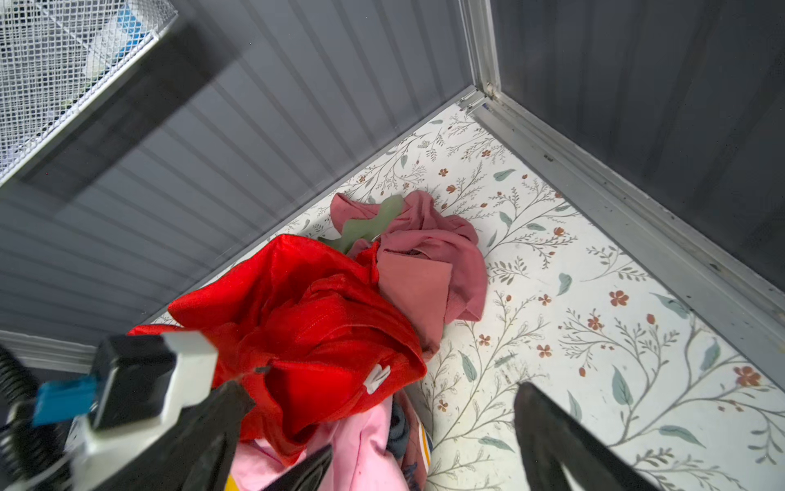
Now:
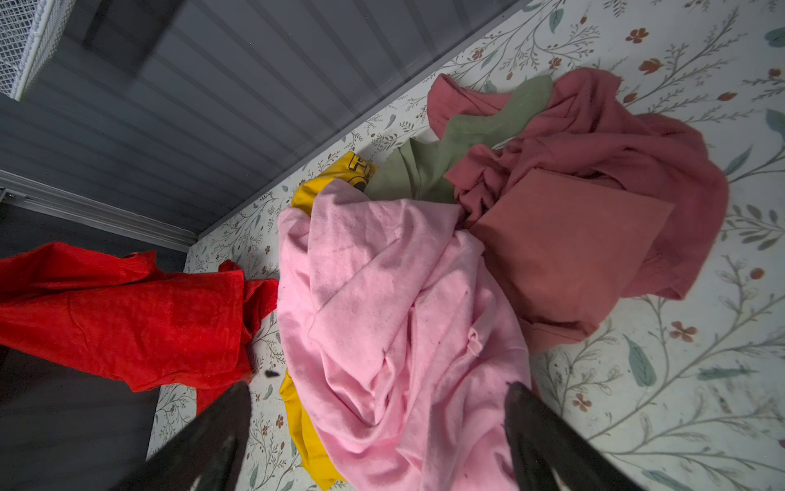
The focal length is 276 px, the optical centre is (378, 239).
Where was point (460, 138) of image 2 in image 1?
[353, 234]
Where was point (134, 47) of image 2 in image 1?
[76, 181]
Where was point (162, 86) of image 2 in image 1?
[96, 208]
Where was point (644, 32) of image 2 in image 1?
[446, 170]
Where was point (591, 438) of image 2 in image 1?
[450, 430]
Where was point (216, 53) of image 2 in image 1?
[154, 183]
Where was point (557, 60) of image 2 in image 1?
[407, 184]
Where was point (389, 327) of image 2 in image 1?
hidden
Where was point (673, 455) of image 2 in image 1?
[490, 422]
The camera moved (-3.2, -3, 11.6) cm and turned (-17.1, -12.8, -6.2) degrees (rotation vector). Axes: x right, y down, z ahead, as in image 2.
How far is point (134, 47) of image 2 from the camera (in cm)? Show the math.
Match in image 1: (76, 181)
Lens distortion: small, but non-square pixels can throw off triangulation
Depth ≈ 40.2 cm
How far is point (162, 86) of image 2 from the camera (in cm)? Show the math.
Match in image 1: (96, 208)
Lens distortion: small, but non-square pixels can throw off triangulation
Depth ≈ 45.5 cm
